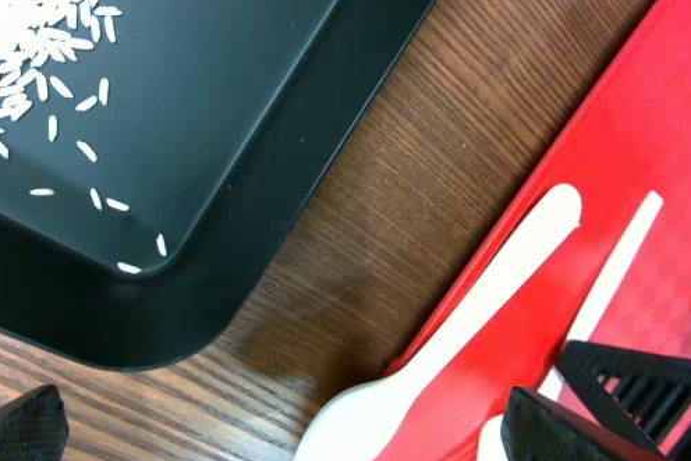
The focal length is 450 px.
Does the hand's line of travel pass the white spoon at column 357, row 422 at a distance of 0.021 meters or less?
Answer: Nope.
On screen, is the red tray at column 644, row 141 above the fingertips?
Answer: Yep.
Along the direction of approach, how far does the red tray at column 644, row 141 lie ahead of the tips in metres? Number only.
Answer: 0.120
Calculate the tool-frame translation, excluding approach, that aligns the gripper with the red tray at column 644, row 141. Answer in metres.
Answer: 0.151 to the right, 0.030 up
